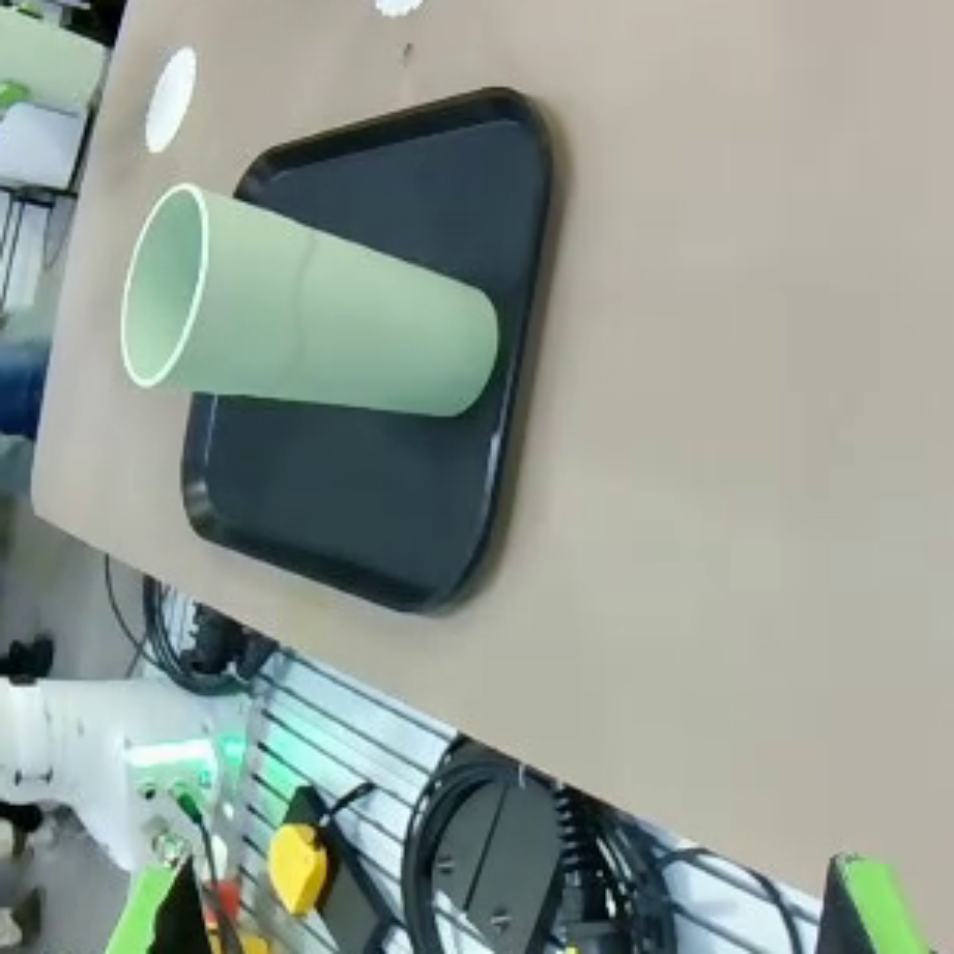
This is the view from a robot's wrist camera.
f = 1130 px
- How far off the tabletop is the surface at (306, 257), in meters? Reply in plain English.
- The surface at (306, 257) is 0.112 m above the tabletop.
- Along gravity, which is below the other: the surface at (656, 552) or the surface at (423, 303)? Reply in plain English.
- The one that's lower is the surface at (656, 552).
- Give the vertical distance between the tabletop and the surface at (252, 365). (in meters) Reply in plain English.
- Measured up from the tabletop, the surface at (252, 365) is at 0.125 m.
